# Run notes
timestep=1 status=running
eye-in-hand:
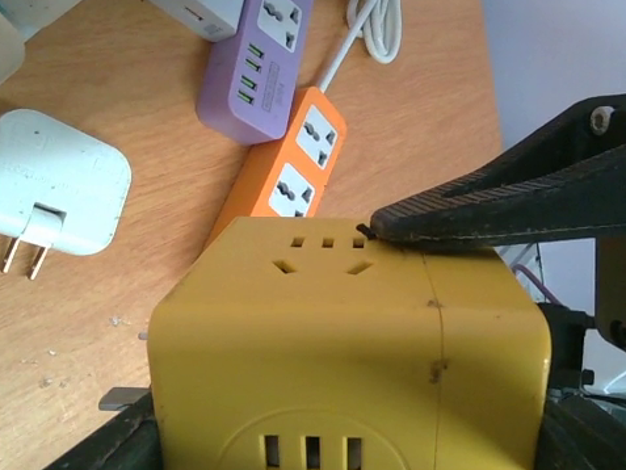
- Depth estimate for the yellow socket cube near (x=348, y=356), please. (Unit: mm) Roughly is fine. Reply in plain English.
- 71 mm or so.
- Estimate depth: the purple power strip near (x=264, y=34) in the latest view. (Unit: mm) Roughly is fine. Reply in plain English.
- Somewhere near 320 mm.
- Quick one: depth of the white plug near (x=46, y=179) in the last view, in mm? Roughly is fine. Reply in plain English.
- Roughly 240 mm.
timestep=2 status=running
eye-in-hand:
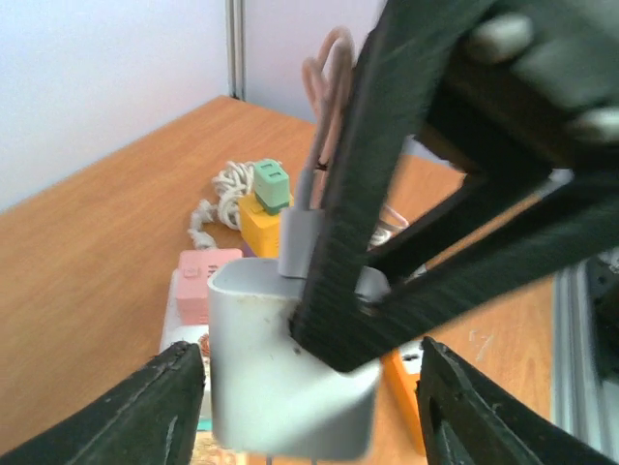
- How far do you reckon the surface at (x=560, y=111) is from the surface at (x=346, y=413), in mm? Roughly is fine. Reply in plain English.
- 72 mm
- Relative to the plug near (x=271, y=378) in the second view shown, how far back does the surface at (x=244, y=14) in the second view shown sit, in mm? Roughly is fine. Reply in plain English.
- About 693 mm further away.
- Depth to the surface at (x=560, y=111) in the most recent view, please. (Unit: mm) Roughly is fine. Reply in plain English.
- Around 61 mm.
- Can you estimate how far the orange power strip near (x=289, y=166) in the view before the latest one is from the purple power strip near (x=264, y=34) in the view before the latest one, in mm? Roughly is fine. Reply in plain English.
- 82 mm or so.
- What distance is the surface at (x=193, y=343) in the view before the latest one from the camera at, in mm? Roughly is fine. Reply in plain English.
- I'd estimate 73 mm.
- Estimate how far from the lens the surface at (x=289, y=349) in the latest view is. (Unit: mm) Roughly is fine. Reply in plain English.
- 80 mm or so.
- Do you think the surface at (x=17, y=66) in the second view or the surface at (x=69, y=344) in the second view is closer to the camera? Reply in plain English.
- I'd say the surface at (x=69, y=344) in the second view.
